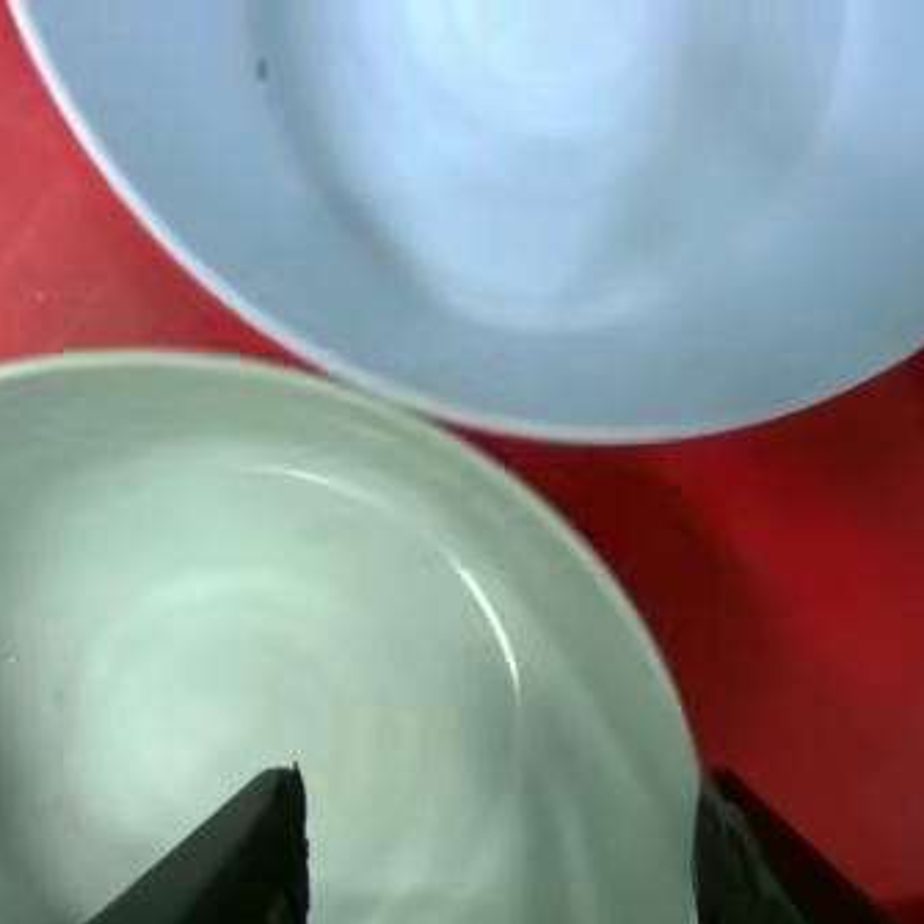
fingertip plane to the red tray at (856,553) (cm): 5.7
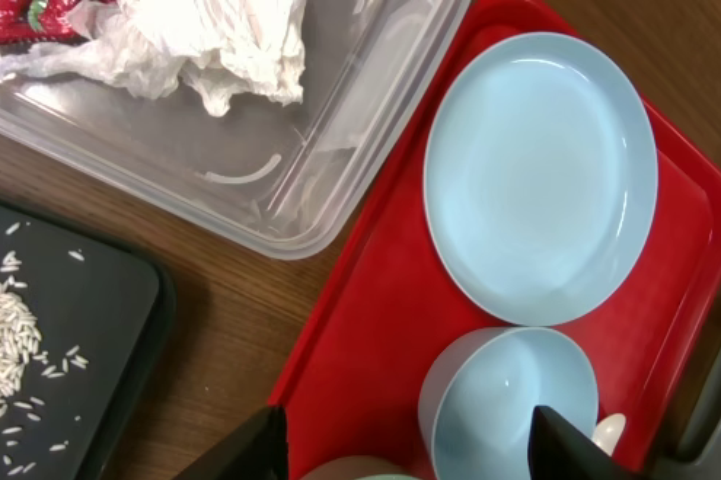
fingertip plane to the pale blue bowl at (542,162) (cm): 24.3
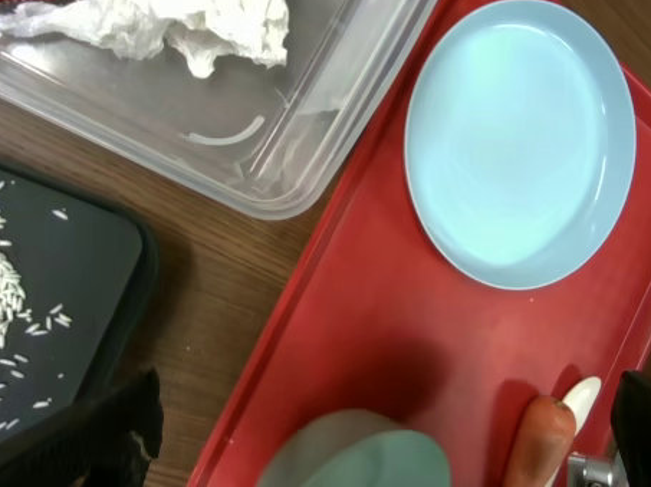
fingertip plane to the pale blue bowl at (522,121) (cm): 24.7
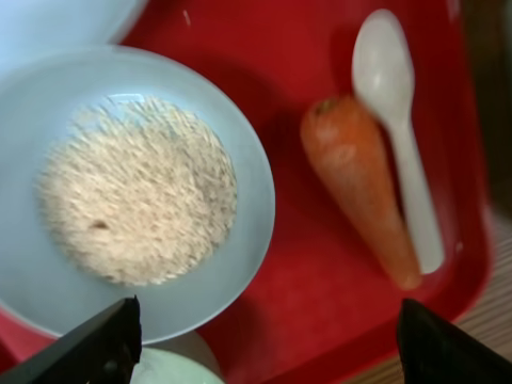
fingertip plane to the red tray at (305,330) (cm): 9.3
